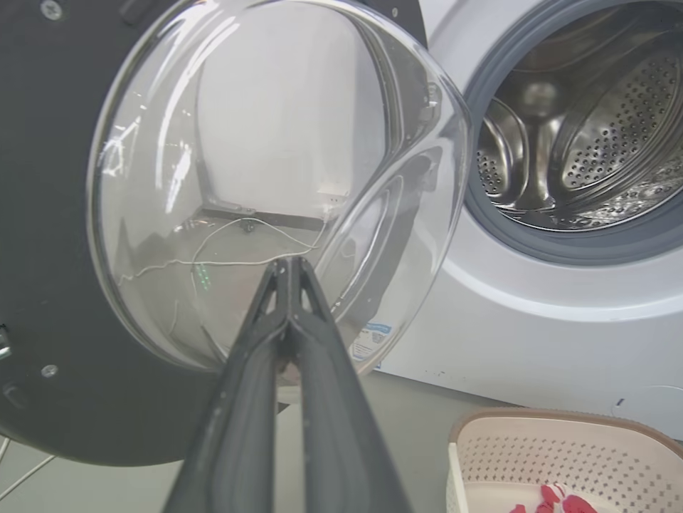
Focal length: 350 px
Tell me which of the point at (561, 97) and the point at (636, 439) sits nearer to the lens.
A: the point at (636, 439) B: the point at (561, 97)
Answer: A
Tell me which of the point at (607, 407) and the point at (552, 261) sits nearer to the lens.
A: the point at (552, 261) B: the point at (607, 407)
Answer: A
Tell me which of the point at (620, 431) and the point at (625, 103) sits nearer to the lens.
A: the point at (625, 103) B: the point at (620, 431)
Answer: B
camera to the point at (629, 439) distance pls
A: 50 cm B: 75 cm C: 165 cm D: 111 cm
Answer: A
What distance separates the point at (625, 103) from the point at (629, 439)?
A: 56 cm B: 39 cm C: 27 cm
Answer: A
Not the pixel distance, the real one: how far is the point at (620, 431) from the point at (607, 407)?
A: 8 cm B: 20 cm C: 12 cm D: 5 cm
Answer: C
